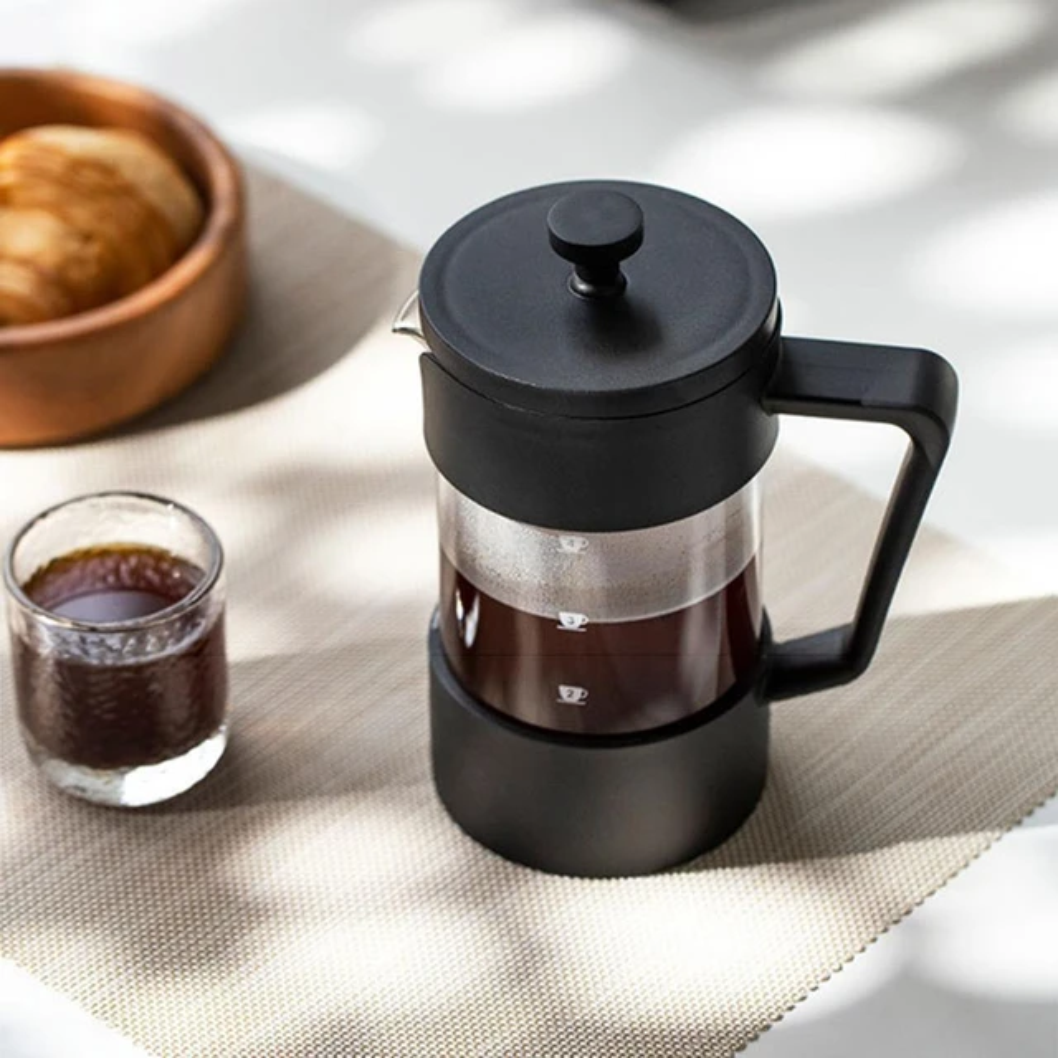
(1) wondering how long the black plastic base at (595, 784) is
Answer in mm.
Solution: 99 mm end to end.
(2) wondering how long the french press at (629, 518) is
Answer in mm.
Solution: 196 mm end to end.
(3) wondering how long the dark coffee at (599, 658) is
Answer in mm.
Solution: 90 mm end to end.
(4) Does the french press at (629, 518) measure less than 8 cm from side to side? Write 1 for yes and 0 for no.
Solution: 0
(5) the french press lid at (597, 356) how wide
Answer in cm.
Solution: My estimate is 9.8 cm.
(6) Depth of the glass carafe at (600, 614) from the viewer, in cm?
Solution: 99.8 cm.
